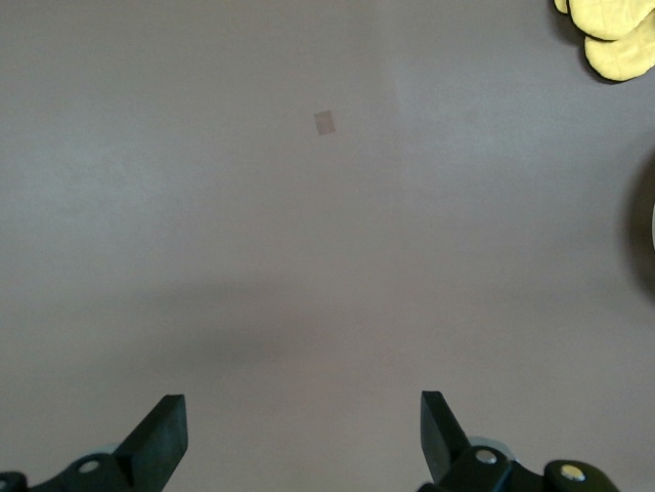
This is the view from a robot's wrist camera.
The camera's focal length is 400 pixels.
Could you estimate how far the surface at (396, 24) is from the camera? It's about 0.518 metres away.
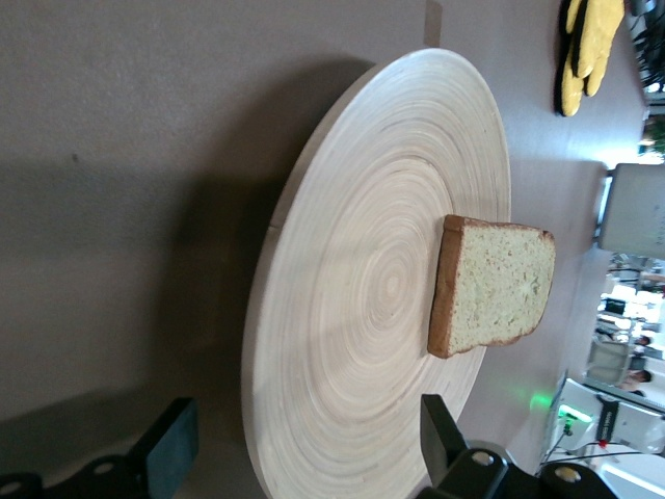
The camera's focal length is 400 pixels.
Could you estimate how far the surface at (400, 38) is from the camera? It's about 0.256 metres away.
